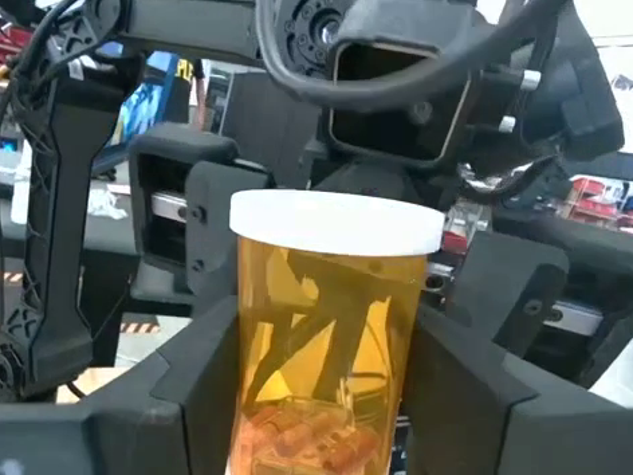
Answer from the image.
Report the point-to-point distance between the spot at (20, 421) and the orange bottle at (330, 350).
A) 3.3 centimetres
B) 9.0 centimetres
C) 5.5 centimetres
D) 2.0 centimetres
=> C)
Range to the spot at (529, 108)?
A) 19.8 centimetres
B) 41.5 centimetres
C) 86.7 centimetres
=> A)
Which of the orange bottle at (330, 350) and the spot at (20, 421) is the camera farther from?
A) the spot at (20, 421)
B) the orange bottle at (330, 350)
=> B)
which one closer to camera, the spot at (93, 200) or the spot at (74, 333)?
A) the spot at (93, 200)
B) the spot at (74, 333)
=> B)
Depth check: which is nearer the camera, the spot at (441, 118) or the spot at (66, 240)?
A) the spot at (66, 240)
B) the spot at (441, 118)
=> B)
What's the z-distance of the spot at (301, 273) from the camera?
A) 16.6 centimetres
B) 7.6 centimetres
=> B)
